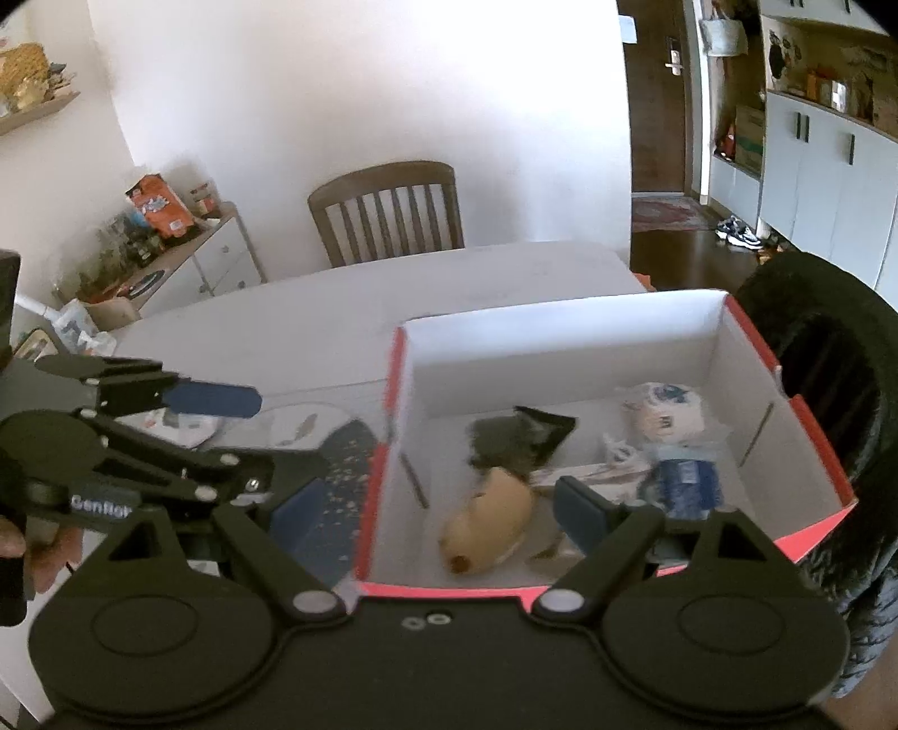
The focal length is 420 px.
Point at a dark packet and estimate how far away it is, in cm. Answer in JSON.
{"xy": [523, 436], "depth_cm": 31.3}
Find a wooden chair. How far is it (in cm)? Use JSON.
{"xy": [386, 211], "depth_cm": 122.1}
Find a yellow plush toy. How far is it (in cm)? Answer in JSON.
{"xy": [494, 521], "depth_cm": 25.6}
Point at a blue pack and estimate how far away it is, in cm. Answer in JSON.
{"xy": [686, 486], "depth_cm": 23.4}
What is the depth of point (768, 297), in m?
0.499
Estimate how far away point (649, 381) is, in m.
0.346
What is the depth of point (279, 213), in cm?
122.4
